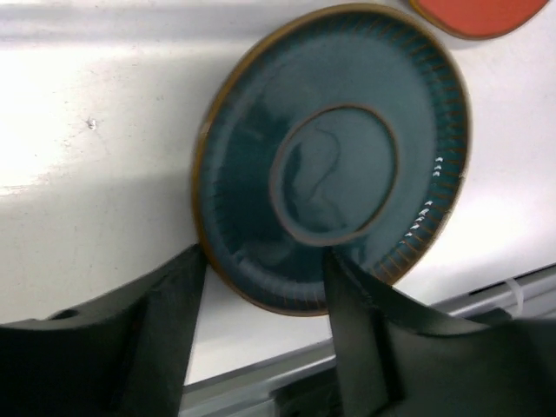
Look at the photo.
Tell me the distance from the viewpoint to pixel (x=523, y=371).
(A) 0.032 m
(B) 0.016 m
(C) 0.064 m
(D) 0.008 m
(A)
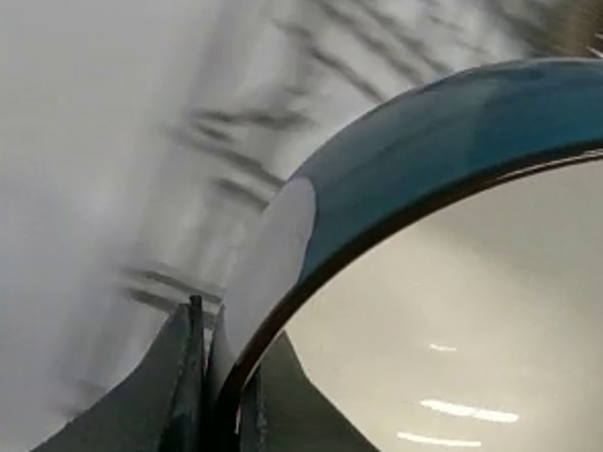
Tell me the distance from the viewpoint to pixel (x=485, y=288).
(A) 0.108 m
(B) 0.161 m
(B)
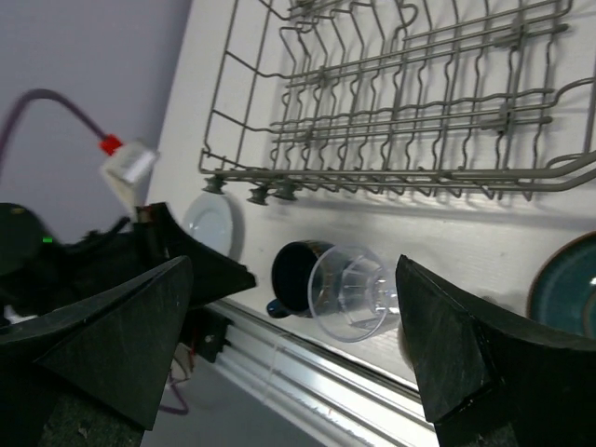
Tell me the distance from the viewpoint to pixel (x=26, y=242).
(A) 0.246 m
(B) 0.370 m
(A)
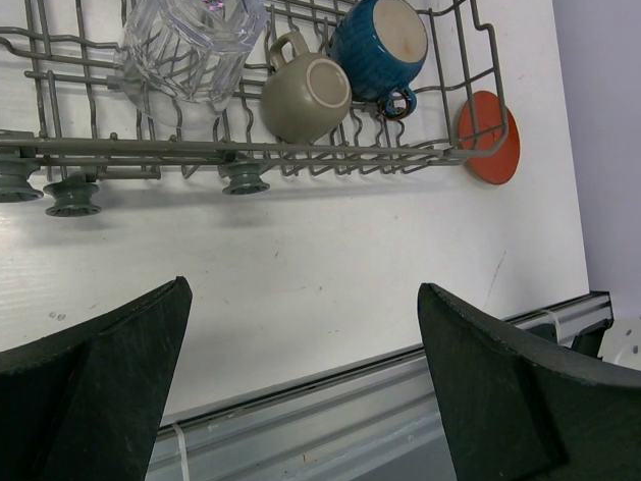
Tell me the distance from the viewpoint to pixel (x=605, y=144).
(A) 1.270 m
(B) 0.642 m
(B)
